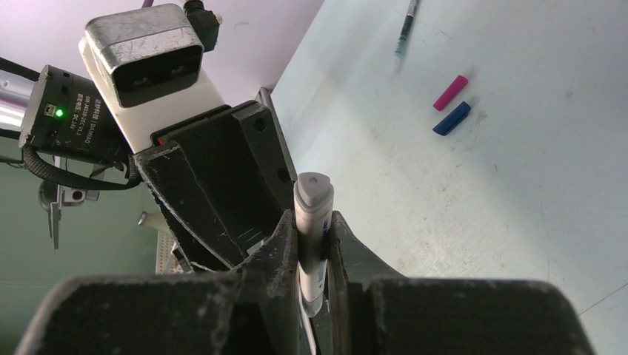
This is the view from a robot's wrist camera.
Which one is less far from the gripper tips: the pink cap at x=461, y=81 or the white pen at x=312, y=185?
closer: the white pen
